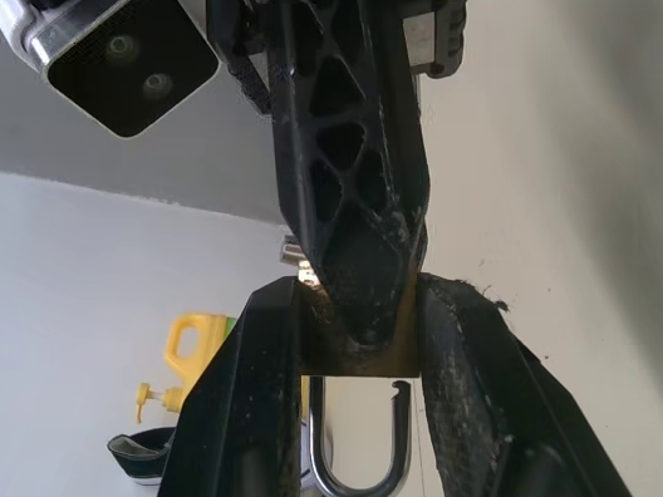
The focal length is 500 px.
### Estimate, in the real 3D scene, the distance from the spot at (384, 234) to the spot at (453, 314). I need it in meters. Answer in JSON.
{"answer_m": 0.018}

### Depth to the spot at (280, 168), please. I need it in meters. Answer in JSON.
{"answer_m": 0.090}

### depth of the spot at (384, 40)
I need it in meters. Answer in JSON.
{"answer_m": 0.092}

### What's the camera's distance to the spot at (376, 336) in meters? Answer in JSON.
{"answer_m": 0.084}

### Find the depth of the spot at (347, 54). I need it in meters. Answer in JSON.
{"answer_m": 0.091}

